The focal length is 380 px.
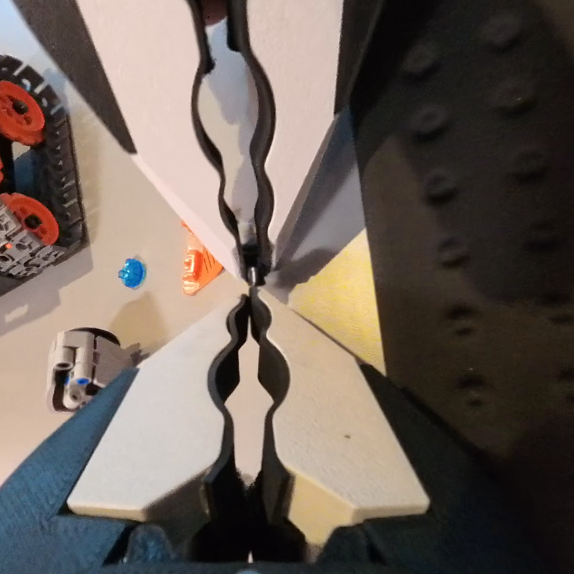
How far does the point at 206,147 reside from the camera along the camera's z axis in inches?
4.62

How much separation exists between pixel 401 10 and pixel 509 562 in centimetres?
16.6

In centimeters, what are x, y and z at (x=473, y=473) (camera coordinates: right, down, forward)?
(3.4, 3.5, 6.9)

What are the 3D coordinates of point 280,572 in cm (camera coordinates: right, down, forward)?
(-0.1, 3.9, 4.7)

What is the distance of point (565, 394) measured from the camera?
10.9 cm

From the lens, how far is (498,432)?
113 millimetres

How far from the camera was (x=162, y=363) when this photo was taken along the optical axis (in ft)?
0.300

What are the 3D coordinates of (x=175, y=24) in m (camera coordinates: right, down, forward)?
(-0.028, -0.062, 0.097)

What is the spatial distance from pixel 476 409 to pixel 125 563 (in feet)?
0.342

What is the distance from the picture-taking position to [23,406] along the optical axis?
0.224m

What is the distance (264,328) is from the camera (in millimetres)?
116

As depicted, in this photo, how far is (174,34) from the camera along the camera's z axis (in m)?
0.099

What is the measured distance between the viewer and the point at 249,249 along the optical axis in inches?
6.24

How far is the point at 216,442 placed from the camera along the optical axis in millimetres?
70
